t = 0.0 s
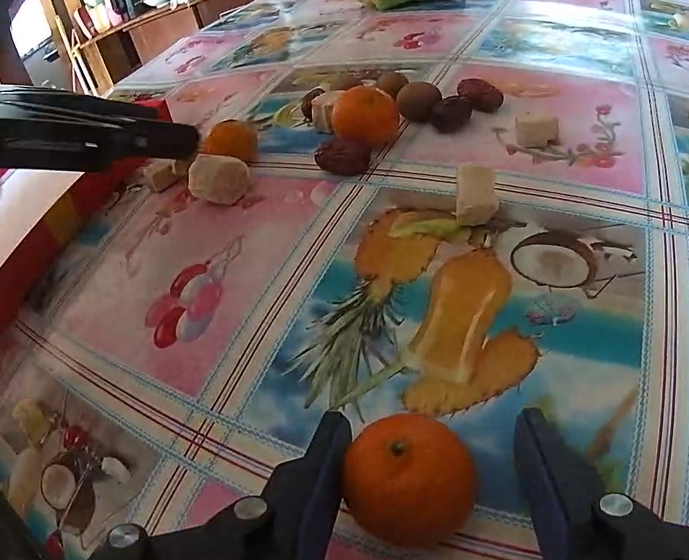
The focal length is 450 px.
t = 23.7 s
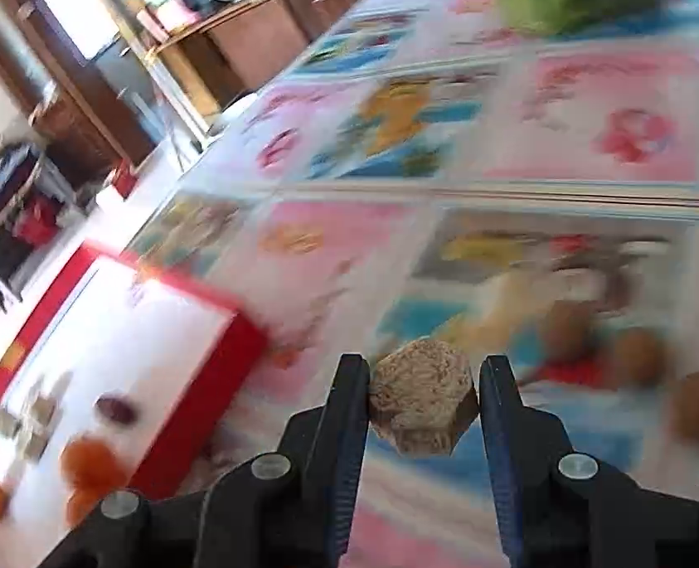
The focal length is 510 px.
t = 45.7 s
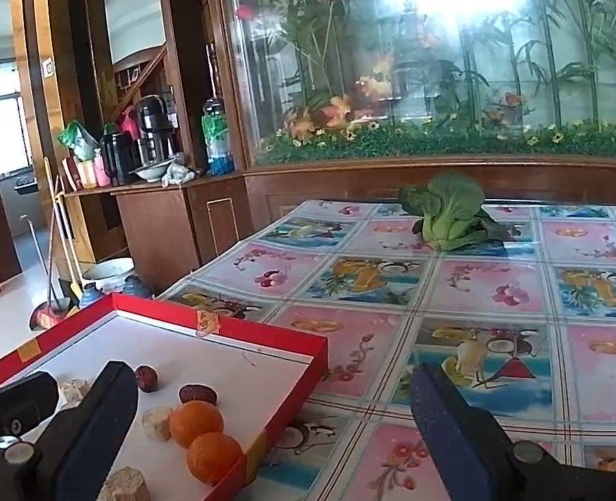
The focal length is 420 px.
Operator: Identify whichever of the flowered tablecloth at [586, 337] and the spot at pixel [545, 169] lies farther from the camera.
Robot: the spot at pixel [545, 169]
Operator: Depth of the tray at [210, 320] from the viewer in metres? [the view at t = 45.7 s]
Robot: 0.364 m
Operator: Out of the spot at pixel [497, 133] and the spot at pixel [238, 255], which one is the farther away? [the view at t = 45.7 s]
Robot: the spot at pixel [497, 133]
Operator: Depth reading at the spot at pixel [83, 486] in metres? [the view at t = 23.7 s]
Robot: 0.215 m
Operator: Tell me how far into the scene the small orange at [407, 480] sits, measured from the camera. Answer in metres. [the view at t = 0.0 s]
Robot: 0.087 m
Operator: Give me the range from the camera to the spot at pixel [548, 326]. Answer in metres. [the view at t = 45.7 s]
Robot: 0.332 m
